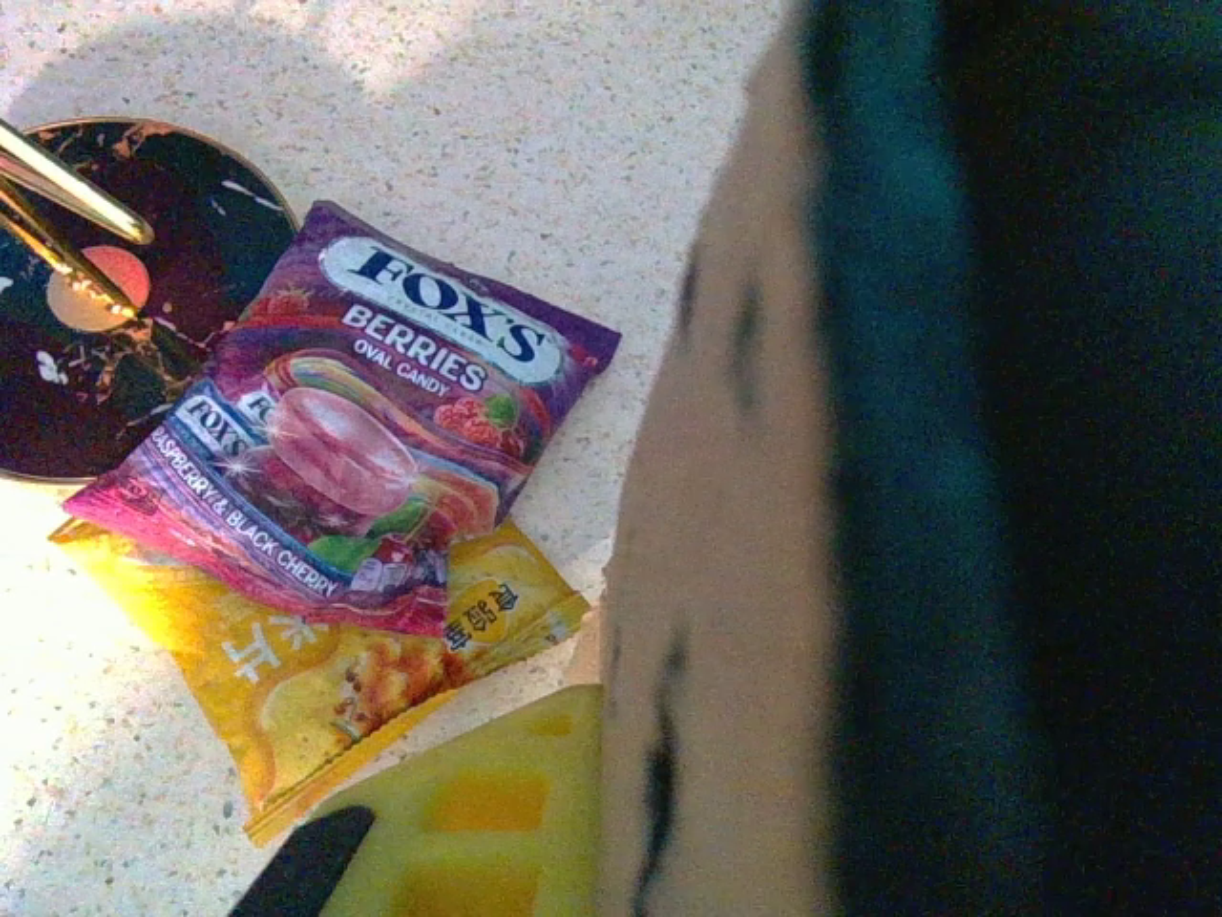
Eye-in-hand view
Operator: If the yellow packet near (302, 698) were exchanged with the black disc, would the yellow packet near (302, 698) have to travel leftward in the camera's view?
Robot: yes
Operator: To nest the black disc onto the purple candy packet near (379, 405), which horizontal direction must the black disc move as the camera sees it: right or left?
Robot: right
